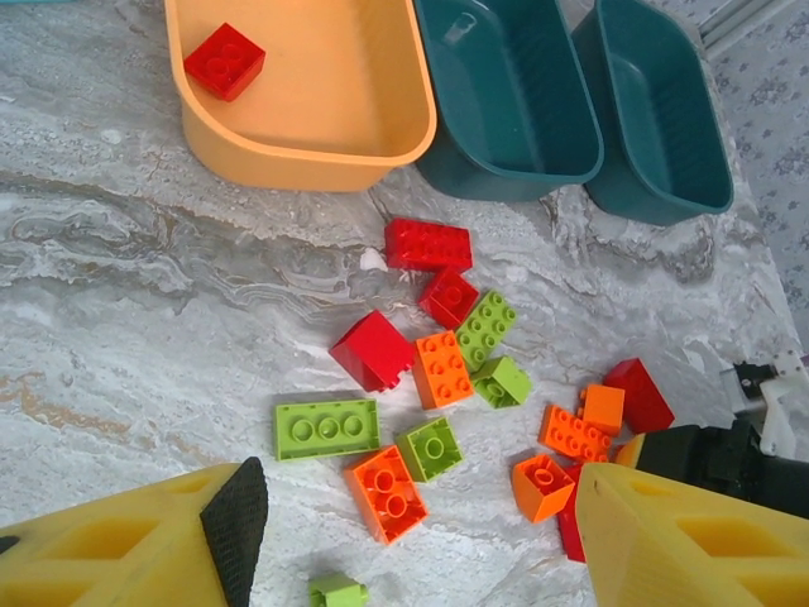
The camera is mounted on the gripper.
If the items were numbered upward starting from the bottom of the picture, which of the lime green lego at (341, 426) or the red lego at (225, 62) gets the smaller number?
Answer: the lime green lego
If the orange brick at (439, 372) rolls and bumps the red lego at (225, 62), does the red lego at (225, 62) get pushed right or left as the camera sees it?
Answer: left
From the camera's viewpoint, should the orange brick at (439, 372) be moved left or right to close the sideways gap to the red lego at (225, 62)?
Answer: left
